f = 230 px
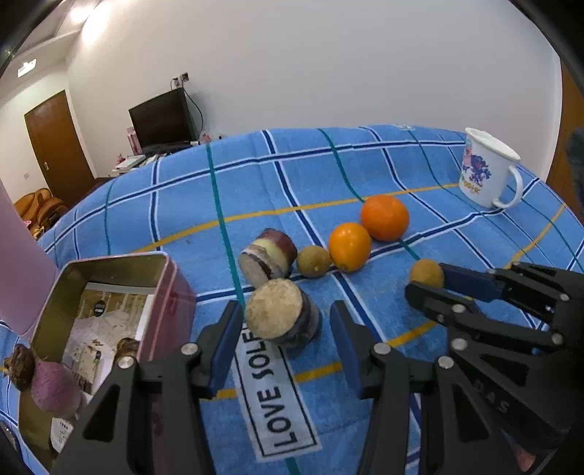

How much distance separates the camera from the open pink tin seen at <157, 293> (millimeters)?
Roughly 116 millimetres.
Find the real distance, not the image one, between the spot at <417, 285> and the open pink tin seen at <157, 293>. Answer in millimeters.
roughly 160 millimetres
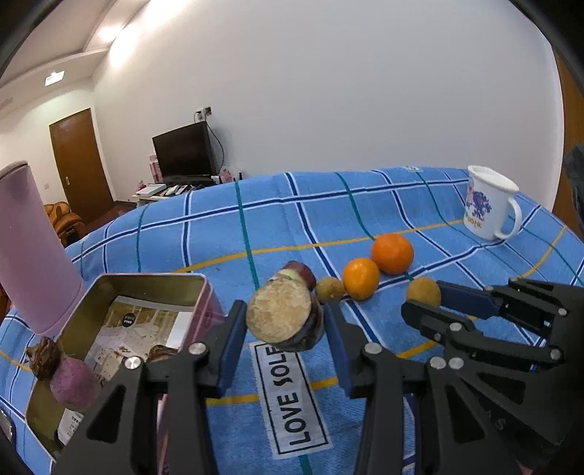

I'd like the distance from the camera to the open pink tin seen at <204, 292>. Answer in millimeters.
158 millimetres or so.
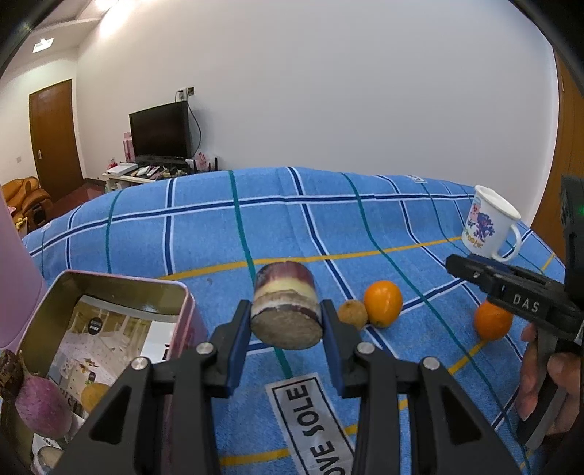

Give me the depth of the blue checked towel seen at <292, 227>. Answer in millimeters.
Estimated at 243 millimetres.
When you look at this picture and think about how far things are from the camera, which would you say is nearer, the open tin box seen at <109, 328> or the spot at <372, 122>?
Should be the open tin box seen at <109, 328>.
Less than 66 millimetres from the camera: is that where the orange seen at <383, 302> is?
no
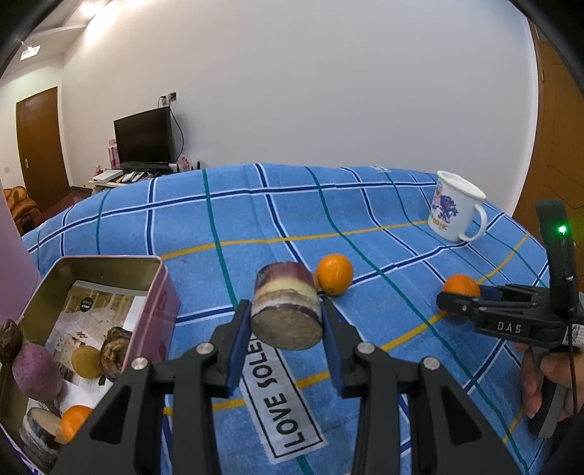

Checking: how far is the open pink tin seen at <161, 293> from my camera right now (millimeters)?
Depth: 144 millimetres.
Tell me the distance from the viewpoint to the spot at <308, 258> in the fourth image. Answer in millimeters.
238 millimetres or so.
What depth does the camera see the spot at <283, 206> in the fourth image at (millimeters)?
288 millimetres from the camera.
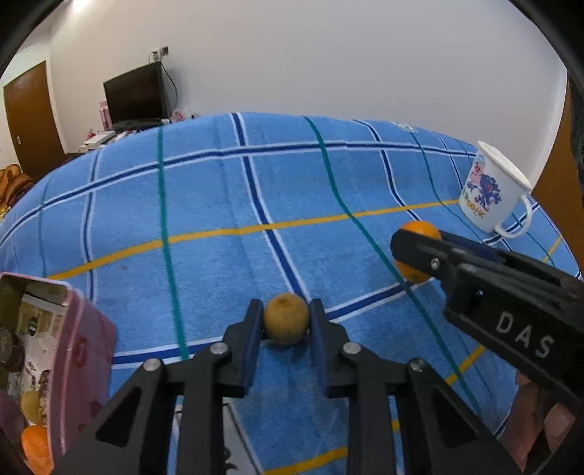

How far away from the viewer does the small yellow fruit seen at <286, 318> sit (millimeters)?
104 millimetres, roughly.
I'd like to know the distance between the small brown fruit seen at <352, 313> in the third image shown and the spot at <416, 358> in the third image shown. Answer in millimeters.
Around 70 millimetres, point to point.
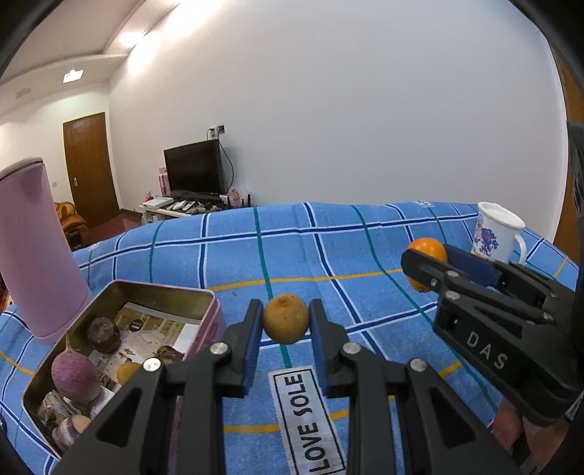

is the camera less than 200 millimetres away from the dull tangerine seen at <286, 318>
yes
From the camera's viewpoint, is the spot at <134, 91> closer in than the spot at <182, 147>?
no
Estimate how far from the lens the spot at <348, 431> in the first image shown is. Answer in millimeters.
Depth: 91 millimetres.
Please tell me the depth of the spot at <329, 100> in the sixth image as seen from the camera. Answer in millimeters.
Maybe 1074 millimetres.
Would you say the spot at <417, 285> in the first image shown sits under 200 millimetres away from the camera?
yes
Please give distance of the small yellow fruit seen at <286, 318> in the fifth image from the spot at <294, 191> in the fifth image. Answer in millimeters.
122 millimetres
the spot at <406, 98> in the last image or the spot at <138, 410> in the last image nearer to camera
the spot at <138, 410> in the last image
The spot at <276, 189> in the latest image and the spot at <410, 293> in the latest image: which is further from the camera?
The spot at <276, 189> in the latest image is deeper.
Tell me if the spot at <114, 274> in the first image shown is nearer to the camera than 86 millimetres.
no
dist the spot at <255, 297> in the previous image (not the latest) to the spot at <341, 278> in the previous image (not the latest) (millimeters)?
About 59 millimetres.
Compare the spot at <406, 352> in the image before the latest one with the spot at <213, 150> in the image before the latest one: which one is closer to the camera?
Going with the spot at <406, 352> in the image before the latest one.
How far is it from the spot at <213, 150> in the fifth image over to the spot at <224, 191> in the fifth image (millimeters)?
That's roughly 44 millimetres.
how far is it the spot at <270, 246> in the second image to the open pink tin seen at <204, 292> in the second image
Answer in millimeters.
Best guess: 116 millimetres.
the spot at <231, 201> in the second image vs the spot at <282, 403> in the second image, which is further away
The spot at <231, 201> in the second image is the farther one.
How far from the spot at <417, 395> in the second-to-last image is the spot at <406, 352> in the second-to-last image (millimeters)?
roughly 77 millimetres
